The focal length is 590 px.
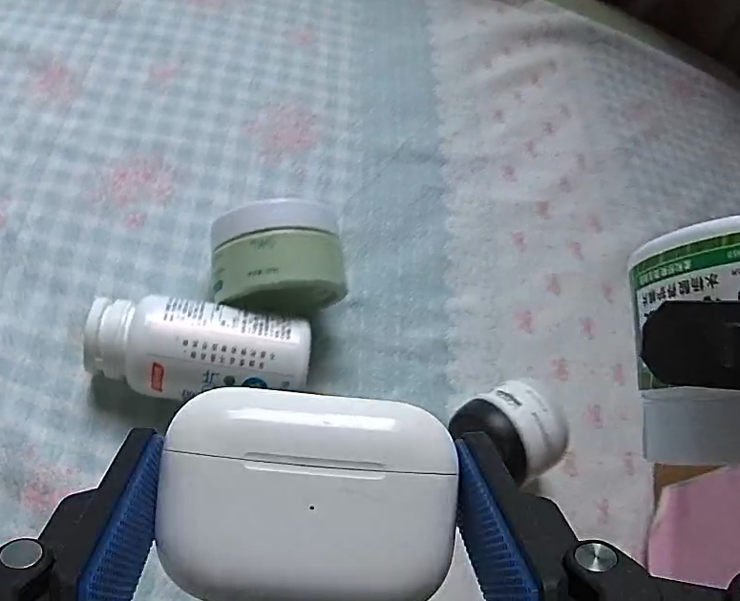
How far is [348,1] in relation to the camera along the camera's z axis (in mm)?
466

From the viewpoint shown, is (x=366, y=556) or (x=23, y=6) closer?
(x=366, y=556)

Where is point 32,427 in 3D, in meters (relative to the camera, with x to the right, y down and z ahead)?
(-0.163, 0.063, 0.249)

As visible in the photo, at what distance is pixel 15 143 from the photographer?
1.025 feet

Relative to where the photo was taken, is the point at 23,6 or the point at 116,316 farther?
the point at 23,6

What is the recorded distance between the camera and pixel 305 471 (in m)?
0.101

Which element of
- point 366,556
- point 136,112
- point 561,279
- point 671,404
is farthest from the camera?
point 561,279

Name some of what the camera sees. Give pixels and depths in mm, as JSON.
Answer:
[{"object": "white pill bottle", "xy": [197, 347], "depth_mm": 255}, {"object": "pale green cream jar", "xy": [280, 266], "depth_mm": 271}, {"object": "small black-and-white jar", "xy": [517, 431], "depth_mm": 279}, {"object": "white earbud case", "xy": [306, 498], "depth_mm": 99}]

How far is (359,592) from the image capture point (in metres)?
0.097

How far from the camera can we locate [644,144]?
0.502 meters

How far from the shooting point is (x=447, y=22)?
48.9 centimetres

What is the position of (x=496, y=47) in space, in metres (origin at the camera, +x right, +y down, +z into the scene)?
(0.120, -0.229, 0.495)

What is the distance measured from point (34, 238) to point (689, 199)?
20.73 inches

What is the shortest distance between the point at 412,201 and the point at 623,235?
178mm

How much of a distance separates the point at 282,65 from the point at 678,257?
13.90 inches

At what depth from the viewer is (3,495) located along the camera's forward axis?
0.230 meters

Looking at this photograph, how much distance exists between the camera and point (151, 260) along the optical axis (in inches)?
12.20

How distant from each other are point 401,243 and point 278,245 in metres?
0.112
